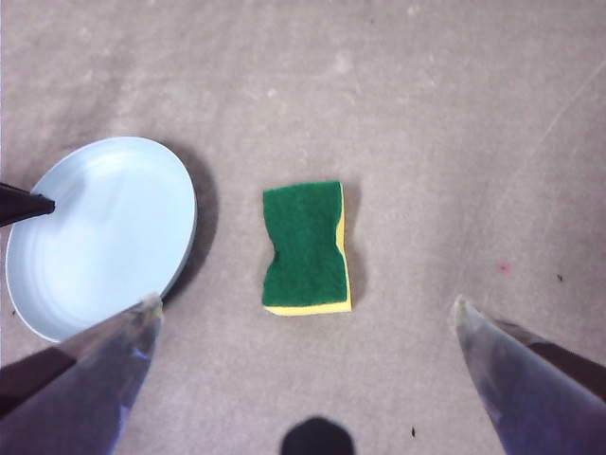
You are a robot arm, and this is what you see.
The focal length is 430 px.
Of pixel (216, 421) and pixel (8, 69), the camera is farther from pixel (8, 69).
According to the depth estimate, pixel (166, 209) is 40.9 centimetres from the camera.
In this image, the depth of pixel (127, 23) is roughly 53.8 centimetres.
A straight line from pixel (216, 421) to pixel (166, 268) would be 13.7 centimetres long.
